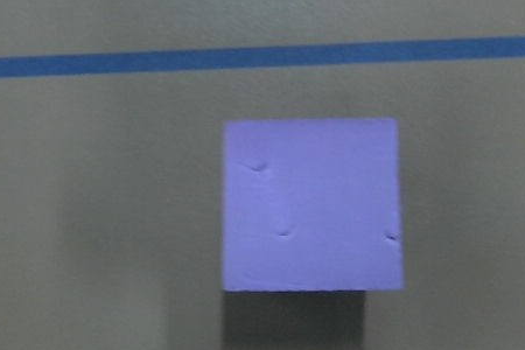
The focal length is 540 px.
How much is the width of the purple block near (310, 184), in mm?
roughly 61 millimeters
